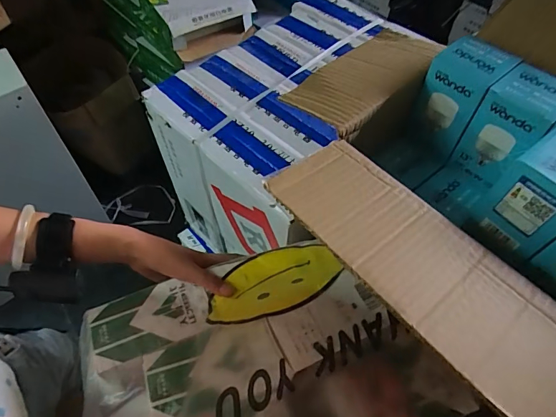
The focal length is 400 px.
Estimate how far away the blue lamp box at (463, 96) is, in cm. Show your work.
Endpoints: (491, 46), (421, 140)
True size ≈ 15.1 cm
Size in the image = sqrt((491 - 421)^2 + (140 - 46)^2) = 117 px
Depth = focal length * true size / size in the image = 400 * 15.1 / 117 = 51.6 cm
